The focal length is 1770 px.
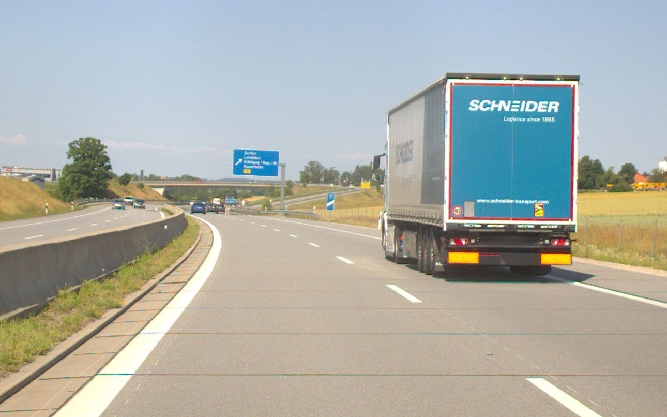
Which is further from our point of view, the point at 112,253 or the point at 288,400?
the point at 112,253

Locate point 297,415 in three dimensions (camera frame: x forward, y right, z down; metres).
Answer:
(12.66, -0.26, 1.47)

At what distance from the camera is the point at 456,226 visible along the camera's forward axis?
32.7m

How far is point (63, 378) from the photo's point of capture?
15588 millimetres

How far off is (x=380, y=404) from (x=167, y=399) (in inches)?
65.7

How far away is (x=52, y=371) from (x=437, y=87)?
74.6ft

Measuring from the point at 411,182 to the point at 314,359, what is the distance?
90.8ft

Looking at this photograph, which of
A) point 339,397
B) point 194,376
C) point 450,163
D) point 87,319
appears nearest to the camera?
point 339,397

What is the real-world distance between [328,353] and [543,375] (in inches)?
116

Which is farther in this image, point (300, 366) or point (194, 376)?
point (300, 366)

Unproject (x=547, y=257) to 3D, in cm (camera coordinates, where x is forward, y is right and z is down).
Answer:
(3274, 395, 90)

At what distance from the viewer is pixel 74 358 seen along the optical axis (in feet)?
57.8

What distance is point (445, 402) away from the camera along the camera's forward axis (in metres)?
13.6

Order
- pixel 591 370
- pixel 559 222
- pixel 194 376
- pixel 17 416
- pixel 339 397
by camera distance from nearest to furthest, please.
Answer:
pixel 17 416 < pixel 339 397 < pixel 194 376 < pixel 591 370 < pixel 559 222

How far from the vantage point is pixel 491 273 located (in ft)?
107

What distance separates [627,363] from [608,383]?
1.94 meters

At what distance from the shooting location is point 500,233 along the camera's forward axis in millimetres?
32667

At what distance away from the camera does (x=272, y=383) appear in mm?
14833

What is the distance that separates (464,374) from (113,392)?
11.1 ft

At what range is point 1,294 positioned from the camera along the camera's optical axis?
64.2ft

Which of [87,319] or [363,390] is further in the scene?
[87,319]

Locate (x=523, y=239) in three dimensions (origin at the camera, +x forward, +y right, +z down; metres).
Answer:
(32.90, 3.51, 0.57)

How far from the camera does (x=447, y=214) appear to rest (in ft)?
116
